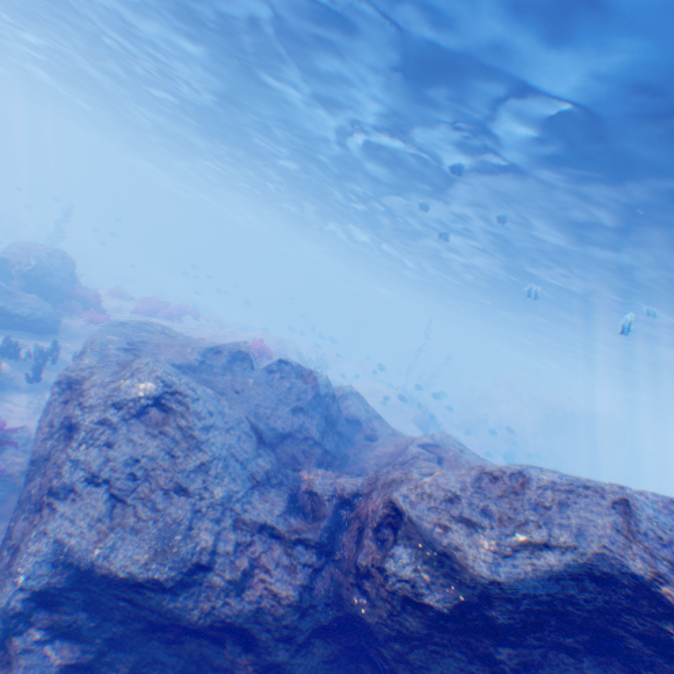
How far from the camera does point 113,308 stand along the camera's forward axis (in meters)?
23.2

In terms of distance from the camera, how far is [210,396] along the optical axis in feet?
25.1

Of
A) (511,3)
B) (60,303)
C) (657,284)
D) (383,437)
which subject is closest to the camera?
(511,3)

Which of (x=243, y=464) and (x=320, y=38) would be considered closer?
(x=243, y=464)

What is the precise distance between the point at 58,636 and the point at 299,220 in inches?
1553

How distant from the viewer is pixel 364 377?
44373 mm

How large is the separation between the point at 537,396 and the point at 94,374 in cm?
4240

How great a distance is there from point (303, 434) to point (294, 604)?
169 inches

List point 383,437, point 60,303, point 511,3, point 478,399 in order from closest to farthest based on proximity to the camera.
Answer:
point 511,3, point 383,437, point 60,303, point 478,399

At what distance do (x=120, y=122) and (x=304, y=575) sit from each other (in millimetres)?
43543

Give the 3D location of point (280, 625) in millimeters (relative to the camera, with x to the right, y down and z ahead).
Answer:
(-722, 3643, 5737)

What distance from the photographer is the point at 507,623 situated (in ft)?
15.7

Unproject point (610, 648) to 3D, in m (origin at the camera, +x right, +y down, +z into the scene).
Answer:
(2.83, 3.21, 4.67)

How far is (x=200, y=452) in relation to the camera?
691cm

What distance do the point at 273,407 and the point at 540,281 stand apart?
19.9m

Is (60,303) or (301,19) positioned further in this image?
(60,303)

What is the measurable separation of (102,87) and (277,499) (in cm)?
3360

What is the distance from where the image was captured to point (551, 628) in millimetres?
4732

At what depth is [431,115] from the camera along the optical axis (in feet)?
43.6

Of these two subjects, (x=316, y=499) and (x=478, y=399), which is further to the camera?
(x=478, y=399)

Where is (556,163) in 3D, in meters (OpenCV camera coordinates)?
(6.54, -5.19, 12.61)

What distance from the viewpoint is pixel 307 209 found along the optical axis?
3550 cm

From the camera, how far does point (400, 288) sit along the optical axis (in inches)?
2108
